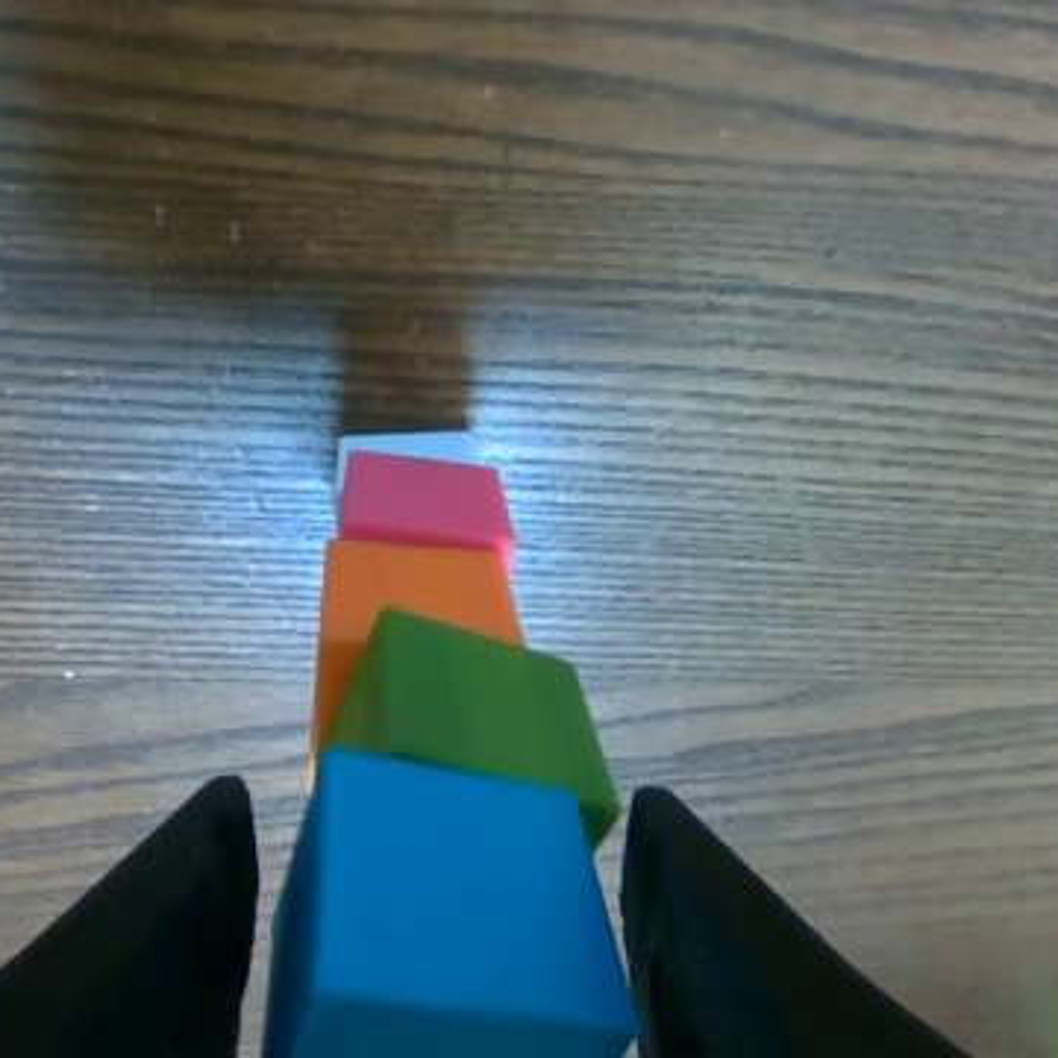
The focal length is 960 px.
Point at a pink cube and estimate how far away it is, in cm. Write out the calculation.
Location: (421, 501)
Opposite edges: (343, 495), (509, 519)
Apparent span = sqrt((509 - 343)**2 + (519 - 495)**2) = 168 px
Physical span ~ 2.6 cm
Depth = focal length * physical span / apparent span = 960 * 2.6 / 168 = 14.9 cm
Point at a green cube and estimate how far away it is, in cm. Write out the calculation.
Location: (468, 703)
Opposite edges: (359, 667), (606, 763)
Apparent span = sqrt((606 - 359)**2 + (763 - 667)**2) = 265 px
Physical span ~ 2.8 cm
Depth = focal length * physical span / apparent span = 960 * 2.8 / 265 = 10.1 cm
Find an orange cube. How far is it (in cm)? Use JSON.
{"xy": [442, 583], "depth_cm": 13.2}
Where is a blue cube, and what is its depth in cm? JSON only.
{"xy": [448, 956], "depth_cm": 7.3}
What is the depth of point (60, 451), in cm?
18.5
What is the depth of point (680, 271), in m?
0.176
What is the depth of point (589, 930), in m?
0.080
